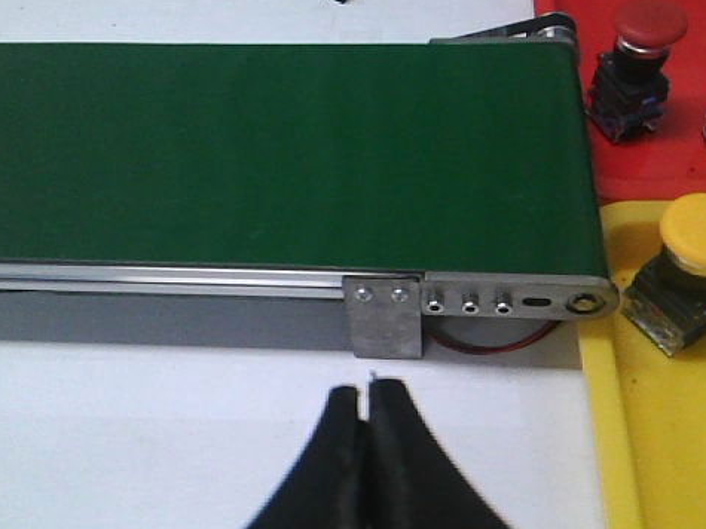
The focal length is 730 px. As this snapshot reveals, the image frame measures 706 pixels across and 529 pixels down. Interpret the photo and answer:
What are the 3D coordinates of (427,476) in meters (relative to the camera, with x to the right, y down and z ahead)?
(0.008, 0.024, 0.084)

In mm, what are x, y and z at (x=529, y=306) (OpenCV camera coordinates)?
(74, 18, 308)

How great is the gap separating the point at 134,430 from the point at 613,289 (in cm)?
22.6

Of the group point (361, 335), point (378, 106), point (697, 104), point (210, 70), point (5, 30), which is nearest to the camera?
point (361, 335)

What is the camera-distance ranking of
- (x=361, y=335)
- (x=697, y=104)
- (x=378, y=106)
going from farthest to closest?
(x=697, y=104) → (x=378, y=106) → (x=361, y=335)

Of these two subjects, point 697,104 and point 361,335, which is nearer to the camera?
point 361,335

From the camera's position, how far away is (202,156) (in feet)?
1.16

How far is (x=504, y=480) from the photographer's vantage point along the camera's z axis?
324 mm

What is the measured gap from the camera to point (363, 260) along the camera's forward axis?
0.31m

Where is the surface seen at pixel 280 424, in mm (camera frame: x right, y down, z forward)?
(-34, 75, 348)

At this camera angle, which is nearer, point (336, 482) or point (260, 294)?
point (336, 482)

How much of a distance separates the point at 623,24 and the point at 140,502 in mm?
334

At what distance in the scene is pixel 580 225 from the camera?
31.3 centimetres

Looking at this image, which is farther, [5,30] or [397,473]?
[5,30]

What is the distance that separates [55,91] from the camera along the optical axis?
38.9cm

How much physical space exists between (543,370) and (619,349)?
0.124 feet

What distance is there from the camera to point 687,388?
34.1 cm

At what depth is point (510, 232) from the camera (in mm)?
314

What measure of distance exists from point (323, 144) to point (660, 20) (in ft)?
0.62

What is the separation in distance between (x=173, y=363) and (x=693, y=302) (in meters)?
0.25

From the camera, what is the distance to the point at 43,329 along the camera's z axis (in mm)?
389

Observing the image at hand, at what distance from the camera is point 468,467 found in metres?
0.33

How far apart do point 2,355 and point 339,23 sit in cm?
31.0
